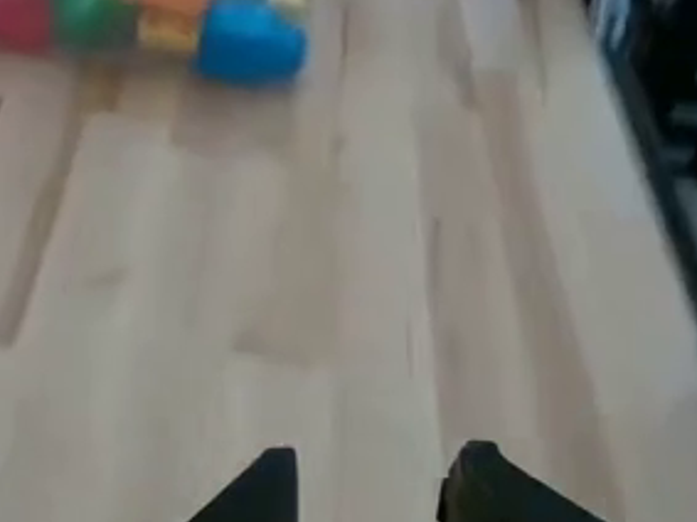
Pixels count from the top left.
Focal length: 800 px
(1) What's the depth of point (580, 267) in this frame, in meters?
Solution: roughly 0.422 m
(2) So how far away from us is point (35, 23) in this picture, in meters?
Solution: roughly 0.435 m
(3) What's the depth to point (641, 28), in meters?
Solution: roughly 0.708 m
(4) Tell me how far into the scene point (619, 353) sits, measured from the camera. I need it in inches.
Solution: roughly 15.2 in
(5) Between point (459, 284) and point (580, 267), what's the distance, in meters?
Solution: roughly 0.072 m
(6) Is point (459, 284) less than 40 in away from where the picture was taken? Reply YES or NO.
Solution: YES
